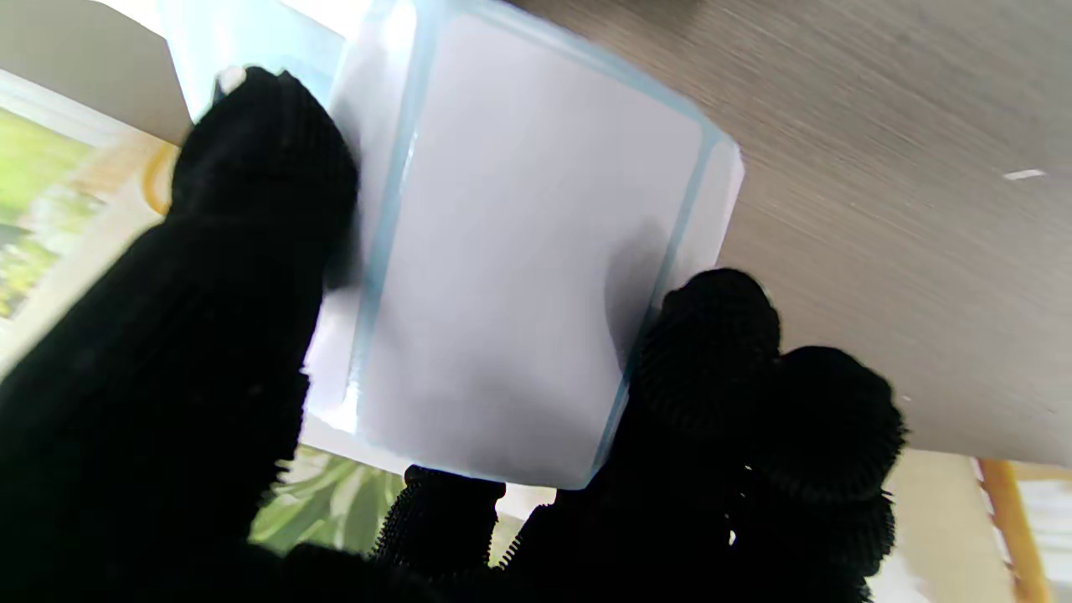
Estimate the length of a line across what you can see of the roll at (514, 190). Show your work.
True span: about 8.3 cm
Endpoints: (396, 455), (582, 38)
Span in the image = sqrt((582 - 396)^2 + (455 - 38)^2) = 457 px
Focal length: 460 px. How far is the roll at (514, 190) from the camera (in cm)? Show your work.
Depth = focal length * true span / span in the image = 460 * 8.3 / 457 = 8.4 cm
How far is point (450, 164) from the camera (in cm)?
7.8
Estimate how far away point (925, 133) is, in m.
0.130
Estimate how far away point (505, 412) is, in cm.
9.1
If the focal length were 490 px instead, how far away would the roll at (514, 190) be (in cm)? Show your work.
Depth = focal length * true span / span in the image = 490 * 8.3 / 457 = 8.9 cm
